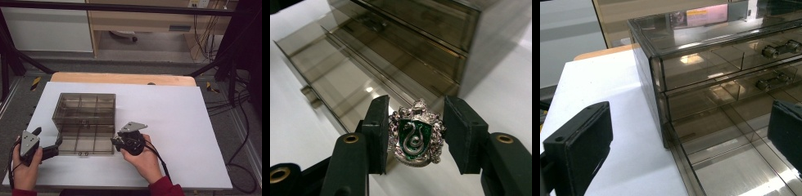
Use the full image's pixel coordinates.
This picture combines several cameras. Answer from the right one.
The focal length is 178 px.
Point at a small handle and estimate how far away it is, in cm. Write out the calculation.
Position in the image: (781, 48)
Edge pixels: (761, 52), (801, 45)
Span in pixels = sqrt((801 - 761)^2 + (52 - 45)^2) = 41 px
True span: about 3.5 cm
Distance from the camera = focal length * true span / span in pixels = 178 * 3.5 / 41 = 15.2 cm
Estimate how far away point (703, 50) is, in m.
0.137
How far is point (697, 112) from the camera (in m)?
0.169
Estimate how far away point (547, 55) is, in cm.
120.9
